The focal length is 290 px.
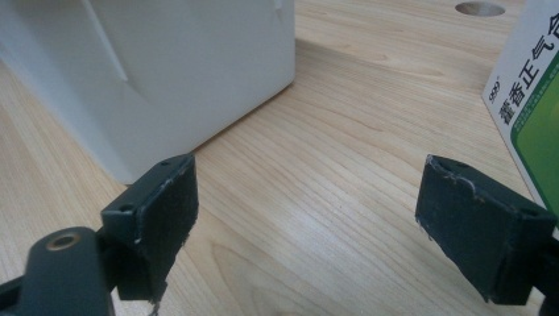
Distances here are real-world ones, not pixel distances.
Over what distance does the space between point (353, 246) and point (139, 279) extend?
0.100 meters

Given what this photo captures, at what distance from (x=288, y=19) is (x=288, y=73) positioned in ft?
0.132

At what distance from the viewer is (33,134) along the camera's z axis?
0.221m

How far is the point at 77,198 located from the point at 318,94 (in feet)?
0.594

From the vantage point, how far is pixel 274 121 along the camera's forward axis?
8.25 inches

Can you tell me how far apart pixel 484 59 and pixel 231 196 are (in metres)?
0.248

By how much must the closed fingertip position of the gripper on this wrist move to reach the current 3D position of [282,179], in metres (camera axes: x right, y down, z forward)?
(-0.007, 0.007, 0.059)

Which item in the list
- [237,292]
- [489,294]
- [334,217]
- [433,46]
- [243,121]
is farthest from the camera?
[433,46]

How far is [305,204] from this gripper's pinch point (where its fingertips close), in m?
0.049

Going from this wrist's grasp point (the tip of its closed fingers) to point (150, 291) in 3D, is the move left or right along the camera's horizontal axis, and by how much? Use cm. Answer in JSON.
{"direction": "left", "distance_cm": 4.0}

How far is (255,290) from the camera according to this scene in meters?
0.127

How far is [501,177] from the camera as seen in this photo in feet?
0.525

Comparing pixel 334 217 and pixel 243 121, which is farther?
pixel 243 121

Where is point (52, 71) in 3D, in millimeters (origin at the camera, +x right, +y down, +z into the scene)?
(-91, -34, 113)

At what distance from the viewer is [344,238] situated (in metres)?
0.141

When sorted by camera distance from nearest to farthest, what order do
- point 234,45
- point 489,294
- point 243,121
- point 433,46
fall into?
point 489,294, point 234,45, point 243,121, point 433,46

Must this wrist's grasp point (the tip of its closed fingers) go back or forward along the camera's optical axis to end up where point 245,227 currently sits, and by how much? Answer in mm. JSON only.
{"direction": "forward", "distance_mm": 37}

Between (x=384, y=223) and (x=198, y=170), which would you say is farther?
(x=198, y=170)

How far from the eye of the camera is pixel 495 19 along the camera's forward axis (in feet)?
1.000

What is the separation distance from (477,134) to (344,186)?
3.88 inches

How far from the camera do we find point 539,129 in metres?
0.146

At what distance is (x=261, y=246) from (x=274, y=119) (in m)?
0.101

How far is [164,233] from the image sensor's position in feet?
0.243

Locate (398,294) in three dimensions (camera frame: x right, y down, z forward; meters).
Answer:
(0.051, 0.058, 0.121)

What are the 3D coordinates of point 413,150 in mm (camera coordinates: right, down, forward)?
(84, -4, 179)

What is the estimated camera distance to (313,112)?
213 millimetres

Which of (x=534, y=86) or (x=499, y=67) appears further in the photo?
(x=499, y=67)
